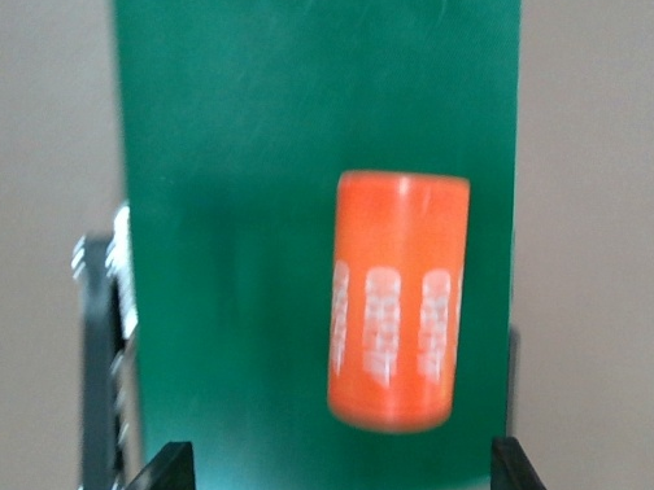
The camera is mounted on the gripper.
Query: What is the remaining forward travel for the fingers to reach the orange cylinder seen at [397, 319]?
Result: 6 millimeters
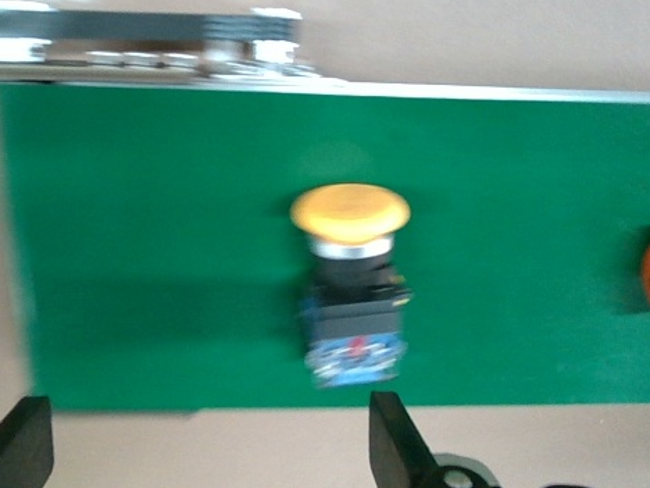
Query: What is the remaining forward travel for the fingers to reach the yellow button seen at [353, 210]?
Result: 47 millimeters
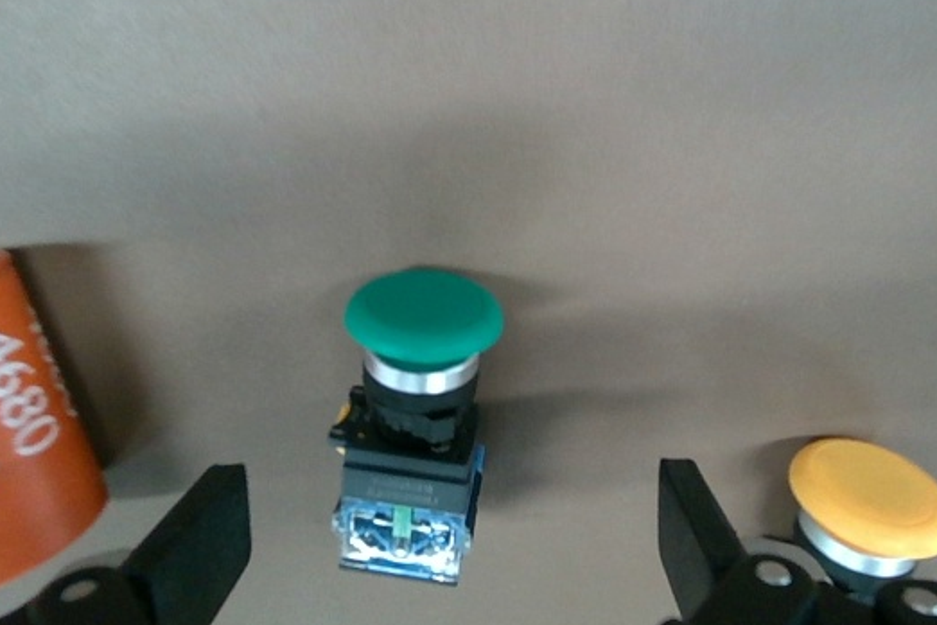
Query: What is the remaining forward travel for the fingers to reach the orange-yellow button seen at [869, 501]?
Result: 6 millimeters
